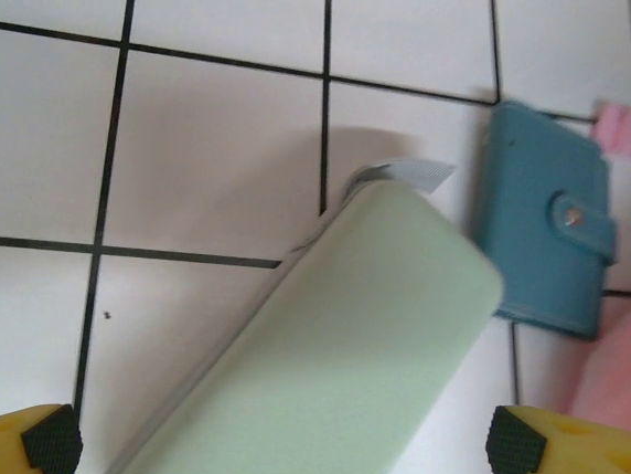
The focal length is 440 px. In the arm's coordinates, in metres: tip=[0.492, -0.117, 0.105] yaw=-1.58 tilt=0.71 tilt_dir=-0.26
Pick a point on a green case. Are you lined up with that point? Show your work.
Green case: pixel (311, 376)
Going straight down, the gripper lands at: (248, 406)
Gap right in the picture ≈ 0.022 m
Gap up in the picture ≈ 0.009 m
Picture right, in the arm's axes = (cos(yaw), sin(yaw)) = (cos(-1.58), sin(-1.58)) = (-0.009, -1.000)
Picture up, in the arm's axes = (-sin(yaw), cos(yaw)) = (1.000, -0.009)
Move = gap right · picture right + gap up · picture up = 0.022 · (-0.009, -1.000) + 0.009 · (1.000, -0.009) = (0.009, -0.022) m
Goal = tip + move = (0.492, -0.117) + (0.009, -0.022) = (0.501, -0.139) m
Length of the move = √(0.009² + (-0.022)²) = 0.024 m
Lined up (within 0.02 m)? 0.024 ≥ 0.02, so no
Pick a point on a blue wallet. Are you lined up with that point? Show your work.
Blue wallet: pixel (549, 237)
Going straight down, the gripper lands at: (248, 406)
Gap right in the picture ≈ 0.149 m
Gap up in the picture ≈ 0.074 m
Picture right, in the arm's axes = (cos(yaw), sin(yaw)) = (cos(-1.58), sin(-1.58)) = (-0.009, -1.000)
Picture up, in the arm's axes = (-sin(yaw), cos(yaw)) = (1.000, -0.009)
Move = gap right · picture right + gap up · picture up = 0.149 · (-0.009, -1.000) + 0.074 · (1.000, -0.009) = (0.073, -0.150) m
Goal = tip + move = (0.492, -0.117) + (0.073, -0.150) = (0.565, -0.267) m
Length of the move = √(0.073² + (-0.150)²) = 0.167 m
Lined up (within 0.02 m)? 0.167 ≥ 0.02, so no
